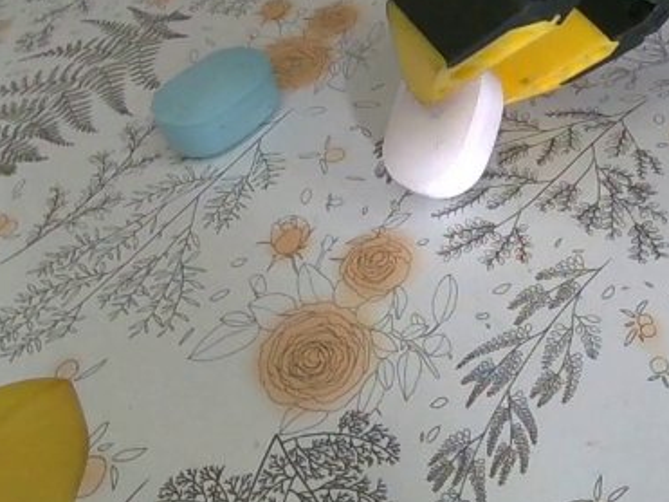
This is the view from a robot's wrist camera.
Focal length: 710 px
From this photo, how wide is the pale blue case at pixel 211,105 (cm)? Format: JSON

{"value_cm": 5.6}

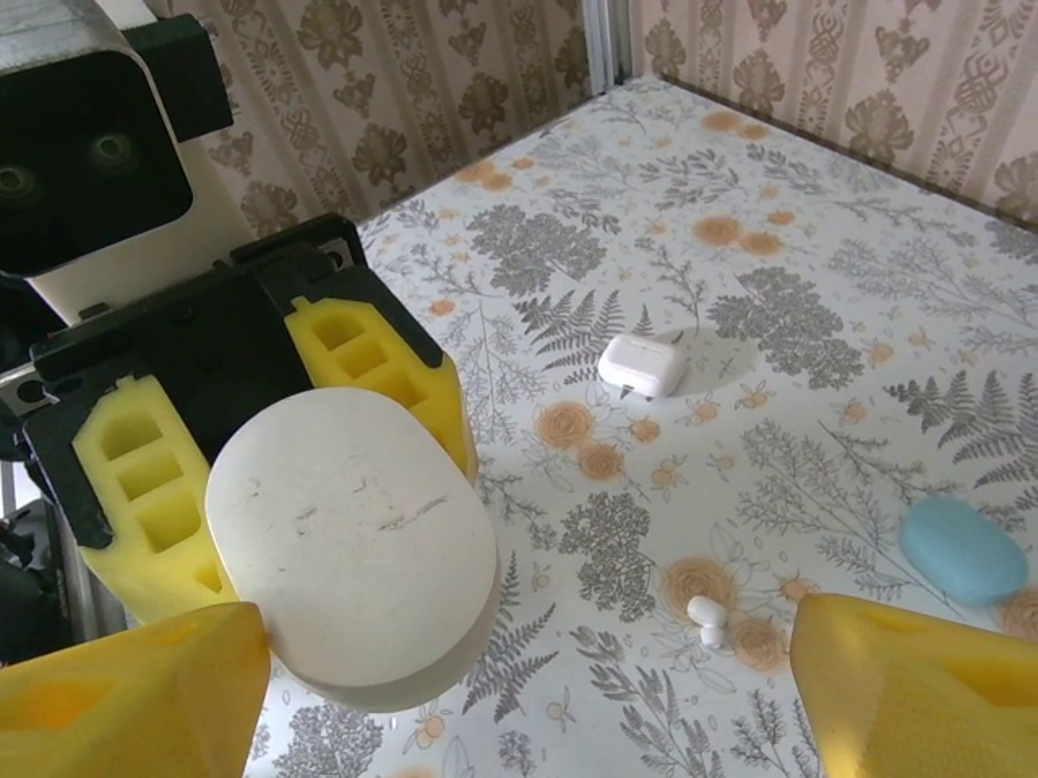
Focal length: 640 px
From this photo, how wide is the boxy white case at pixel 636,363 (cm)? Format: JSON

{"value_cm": 3.9}

